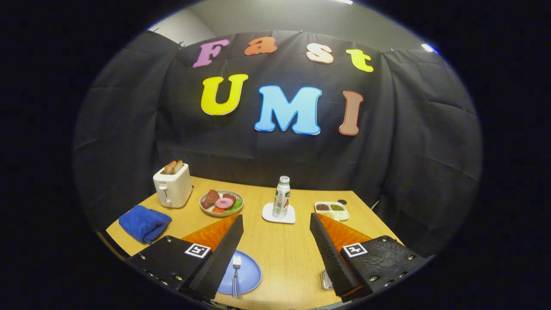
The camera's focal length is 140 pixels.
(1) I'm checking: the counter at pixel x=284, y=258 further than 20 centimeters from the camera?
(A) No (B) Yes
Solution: B
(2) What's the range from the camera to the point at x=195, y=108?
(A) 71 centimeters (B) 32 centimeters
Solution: A
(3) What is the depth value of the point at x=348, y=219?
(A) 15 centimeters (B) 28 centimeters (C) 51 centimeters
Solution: C
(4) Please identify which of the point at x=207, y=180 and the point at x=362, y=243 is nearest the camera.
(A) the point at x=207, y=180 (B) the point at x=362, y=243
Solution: B
